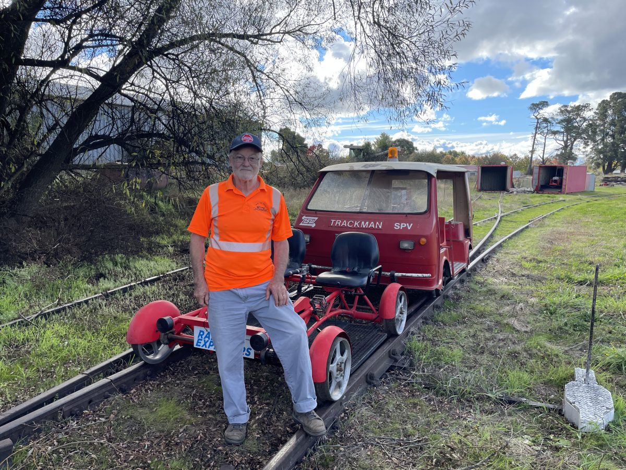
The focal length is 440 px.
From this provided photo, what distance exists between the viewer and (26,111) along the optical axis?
21.4 ft

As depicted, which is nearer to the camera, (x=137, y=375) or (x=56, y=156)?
(x=137, y=375)

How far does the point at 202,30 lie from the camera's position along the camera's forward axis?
622cm

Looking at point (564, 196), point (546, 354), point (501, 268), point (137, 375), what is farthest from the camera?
point (564, 196)

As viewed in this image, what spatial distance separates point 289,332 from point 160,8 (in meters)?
4.77

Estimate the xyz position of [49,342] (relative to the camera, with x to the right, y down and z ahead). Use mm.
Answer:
(-2769, 1126, 4668)

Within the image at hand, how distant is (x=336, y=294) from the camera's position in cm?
485

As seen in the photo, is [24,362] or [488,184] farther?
[488,184]

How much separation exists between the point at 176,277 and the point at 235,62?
11.8ft

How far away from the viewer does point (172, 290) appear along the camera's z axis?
21.9ft

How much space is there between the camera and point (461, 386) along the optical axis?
159 inches

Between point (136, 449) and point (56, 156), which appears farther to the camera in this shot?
point (56, 156)

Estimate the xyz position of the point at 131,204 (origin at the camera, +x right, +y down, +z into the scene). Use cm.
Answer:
(-369, -61, 902)

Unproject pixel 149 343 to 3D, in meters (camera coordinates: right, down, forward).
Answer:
(-1.52, 1.01, 4.13)

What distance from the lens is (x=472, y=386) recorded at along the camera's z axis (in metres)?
4.04

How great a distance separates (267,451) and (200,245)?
1.52 m

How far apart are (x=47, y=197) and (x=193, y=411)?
6.28 meters

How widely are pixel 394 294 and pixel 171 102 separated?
15.0 ft

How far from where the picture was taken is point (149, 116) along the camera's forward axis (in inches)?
279

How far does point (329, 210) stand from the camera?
20.7ft

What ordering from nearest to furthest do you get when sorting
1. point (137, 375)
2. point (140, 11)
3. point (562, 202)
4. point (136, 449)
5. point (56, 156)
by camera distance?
point (136, 449)
point (137, 375)
point (140, 11)
point (56, 156)
point (562, 202)

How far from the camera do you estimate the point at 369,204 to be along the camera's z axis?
6.16 meters

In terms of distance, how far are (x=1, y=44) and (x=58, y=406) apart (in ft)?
16.0
